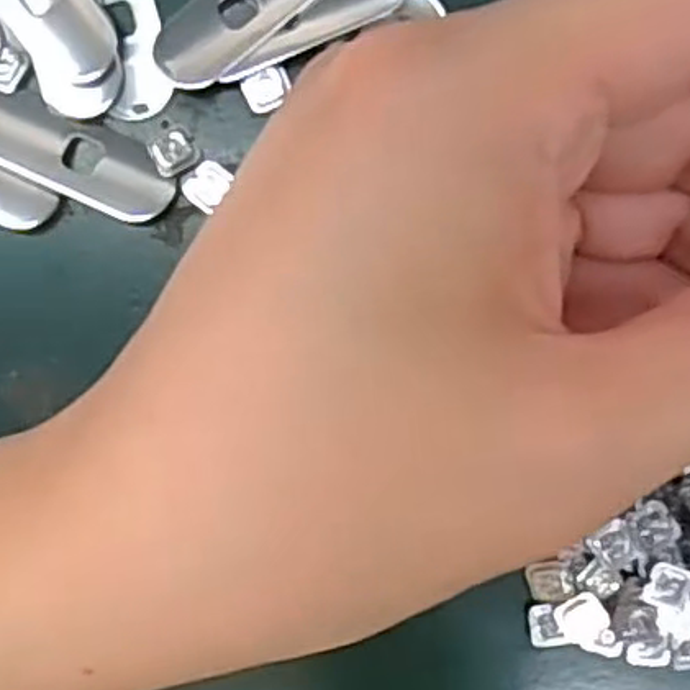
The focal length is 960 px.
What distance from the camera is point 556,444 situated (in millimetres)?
110

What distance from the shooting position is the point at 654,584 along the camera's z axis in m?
0.221

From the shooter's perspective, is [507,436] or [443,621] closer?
[507,436]

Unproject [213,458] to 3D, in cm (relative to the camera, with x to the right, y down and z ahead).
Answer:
(-1.5, 1.3, 11.1)

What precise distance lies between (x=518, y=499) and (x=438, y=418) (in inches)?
0.53

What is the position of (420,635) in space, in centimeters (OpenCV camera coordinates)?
(1.9, 7.4, 24.3)

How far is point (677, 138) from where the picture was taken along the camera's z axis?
0.130 m

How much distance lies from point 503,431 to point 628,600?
0.134 meters

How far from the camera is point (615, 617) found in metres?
0.224

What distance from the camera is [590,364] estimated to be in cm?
11.5

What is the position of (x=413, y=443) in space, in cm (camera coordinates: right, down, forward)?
(0.7, 1.1, 10.6)

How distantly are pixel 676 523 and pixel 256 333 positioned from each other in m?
0.144

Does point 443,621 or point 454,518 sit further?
point 443,621

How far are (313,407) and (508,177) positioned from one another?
32mm

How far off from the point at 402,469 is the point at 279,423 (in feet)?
0.048

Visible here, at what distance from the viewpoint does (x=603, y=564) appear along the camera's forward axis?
223 mm

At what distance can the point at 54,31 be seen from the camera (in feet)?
0.706

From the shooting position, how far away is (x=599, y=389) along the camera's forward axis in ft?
0.374

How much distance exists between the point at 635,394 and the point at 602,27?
0.041 metres

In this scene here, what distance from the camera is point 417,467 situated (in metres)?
0.106
